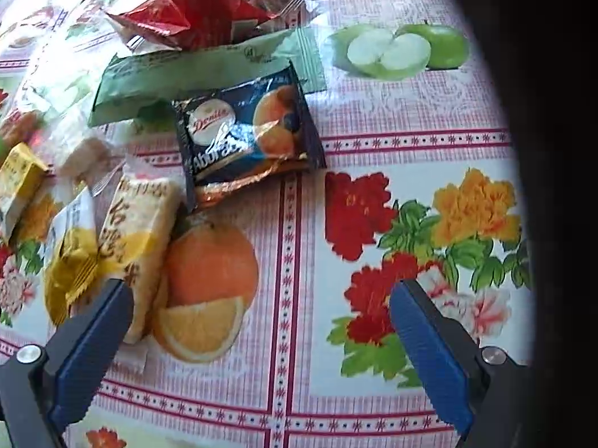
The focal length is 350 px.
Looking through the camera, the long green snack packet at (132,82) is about 0.174 metres away.
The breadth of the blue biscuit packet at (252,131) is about 0.061 metres.
